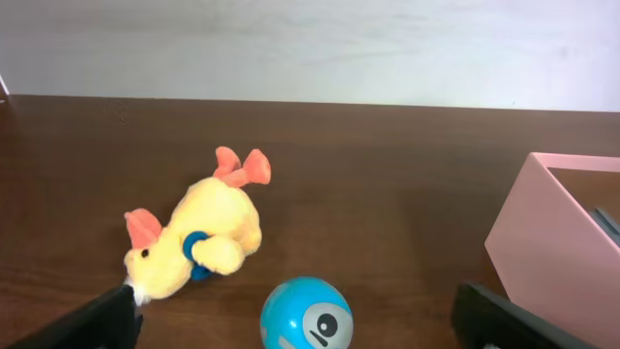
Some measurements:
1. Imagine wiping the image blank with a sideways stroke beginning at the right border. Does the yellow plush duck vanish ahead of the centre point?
no
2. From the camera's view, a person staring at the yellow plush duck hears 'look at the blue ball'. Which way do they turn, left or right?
right
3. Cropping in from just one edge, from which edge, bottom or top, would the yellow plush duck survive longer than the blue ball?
bottom
